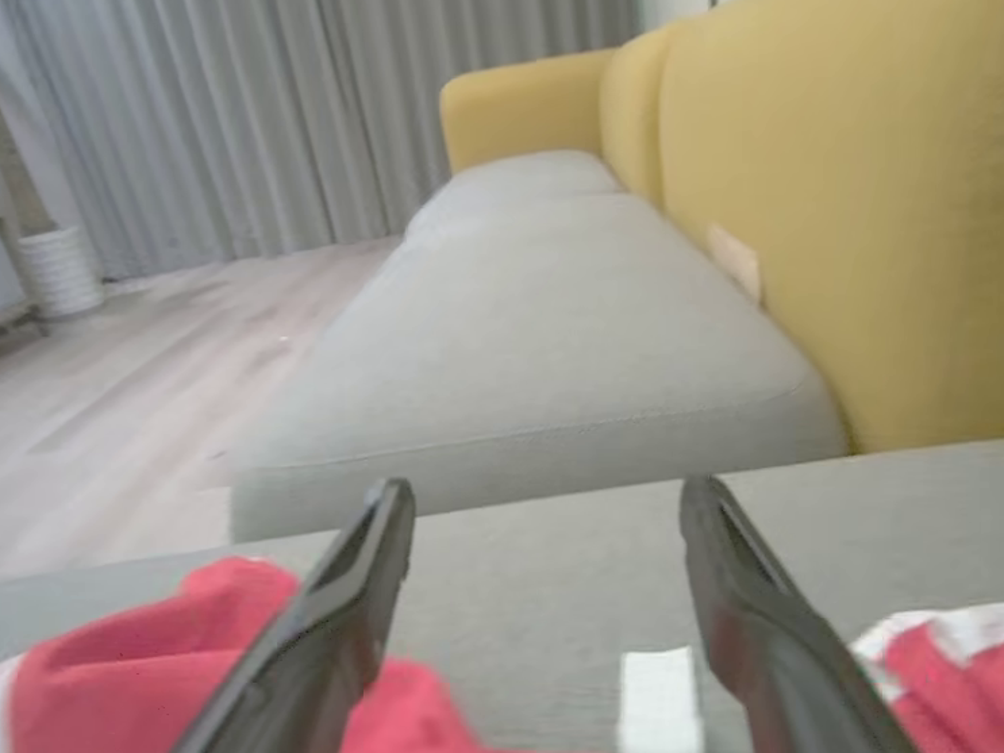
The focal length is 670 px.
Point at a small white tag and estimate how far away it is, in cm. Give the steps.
Location: (660, 733)
Edge pixels: (620, 710), (699, 710)
Size in pixels = 699 - 620 = 79 px
Physical size ≈ 2.8 cm
Depth = focal length × physical size / size in pixels = 670 × 2.8 / 79 = 23.7 cm
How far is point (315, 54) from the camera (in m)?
3.209
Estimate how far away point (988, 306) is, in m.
0.452
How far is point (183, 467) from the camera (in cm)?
140.1
